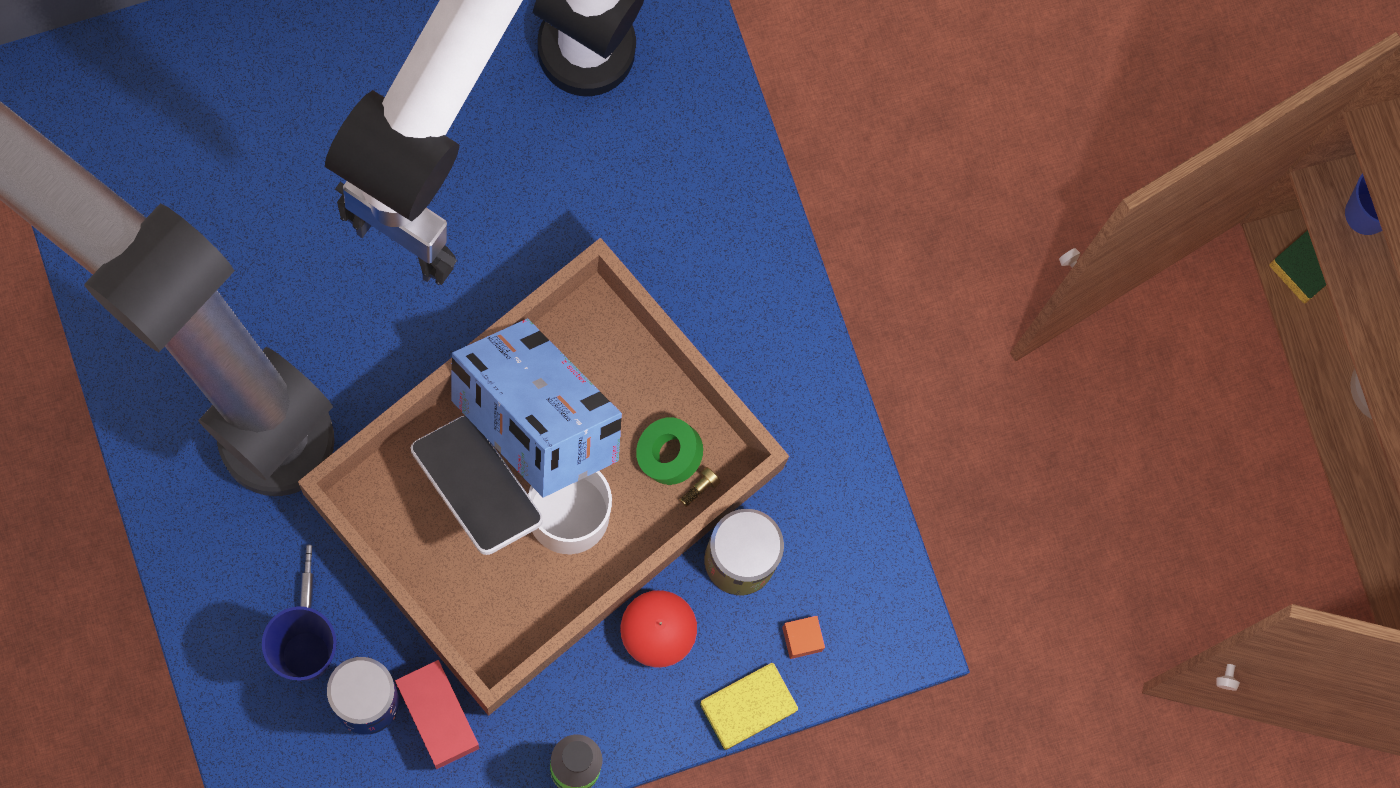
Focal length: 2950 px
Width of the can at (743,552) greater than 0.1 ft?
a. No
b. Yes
b
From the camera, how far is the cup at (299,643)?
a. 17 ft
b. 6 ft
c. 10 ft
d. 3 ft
c
